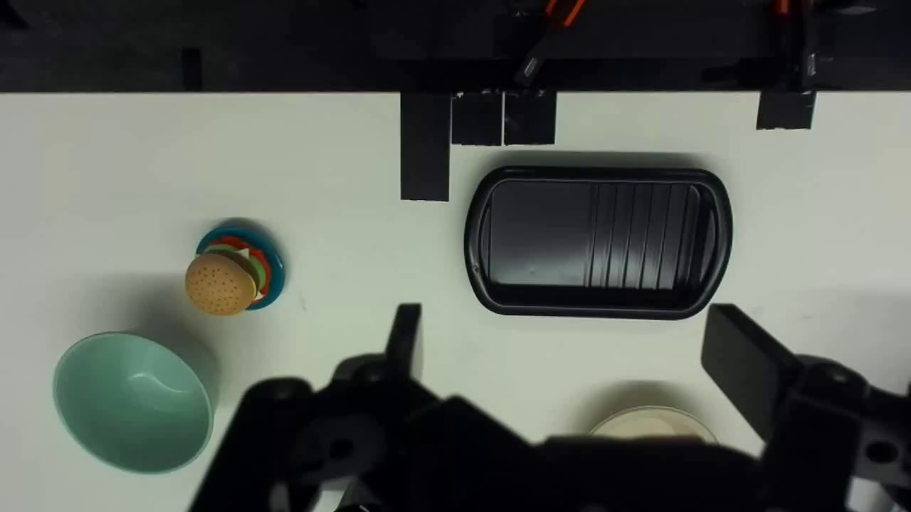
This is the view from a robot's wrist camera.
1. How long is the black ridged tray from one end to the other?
10.4 inches
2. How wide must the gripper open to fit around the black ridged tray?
6.0 inches
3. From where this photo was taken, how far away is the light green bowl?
23.7 inches
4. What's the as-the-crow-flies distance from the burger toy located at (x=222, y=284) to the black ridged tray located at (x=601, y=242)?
15.1 inches
